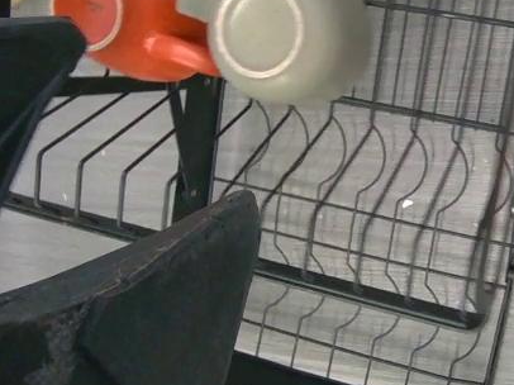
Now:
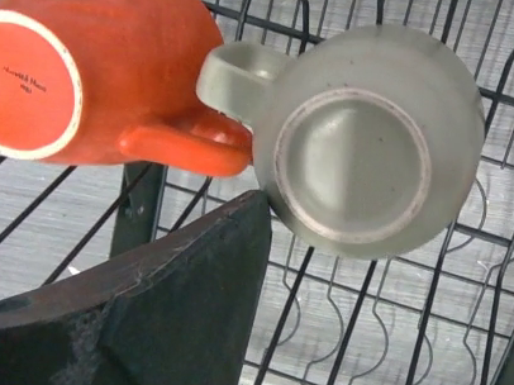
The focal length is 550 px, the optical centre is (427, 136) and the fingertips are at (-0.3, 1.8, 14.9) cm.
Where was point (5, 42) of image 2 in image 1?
out of view
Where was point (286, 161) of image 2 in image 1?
[221, 30]
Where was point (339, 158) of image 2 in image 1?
[250, 24]
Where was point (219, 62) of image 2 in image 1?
out of view
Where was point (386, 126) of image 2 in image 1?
[277, 2]
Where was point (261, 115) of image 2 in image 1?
[208, 8]
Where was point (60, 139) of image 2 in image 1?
[108, 37]
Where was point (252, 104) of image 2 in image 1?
[205, 4]
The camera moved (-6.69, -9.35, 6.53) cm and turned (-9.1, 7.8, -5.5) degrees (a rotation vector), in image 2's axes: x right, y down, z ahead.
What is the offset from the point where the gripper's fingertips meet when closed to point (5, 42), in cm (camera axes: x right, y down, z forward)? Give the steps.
In image 1: out of view, so can't triangulate
Depth by eye ≈ 13.5 cm
Right of the camera ≈ -10.5 cm
Down from the camera ≈ -2.4 cm
Offset = (right, down, depth) - fingertips = (-10.5, -2.4, 13.5) - (-0.3, 1.8, 14.9) = (-10.2, -4.2, -1.4) cm
Between the fingers? no
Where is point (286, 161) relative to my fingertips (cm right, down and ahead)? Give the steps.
In image 1: (221, 30)
Lens distortion: small
Without the rotation = (221, 30) rotated by (9.1, -7.8, 5.5) degrees = (135, -100)
Parallax in y = -100 - 161 = -261 px
Pixels from centre = -100 - 136 = -236 px
Depth = (focal length · move down - pixels from centre · move ahead) / parallax = (550 · (-9.35) - (-236) · 6.53) / (-261) = (-5142.5 - (-1541.08)) / (-261) = -3601.42 / (-261) = 13.8 cm
Right of the camera = (x - centre x) · depth / focal length = (286 - 427) · 13.8 / 550 = -3.5 cm
Down from the camera = (y - centre y) · depth / focal length = (161 - 136) · 13.8 / 550 = 0.6 cm
Offset = (right, down, depth) - fingertips = (-3.5, 0.6, 13.8) - (-0.3, 1.8, 14.9) = (-3.2, -1.2, -1.1) cm
Between the fingers? maybe
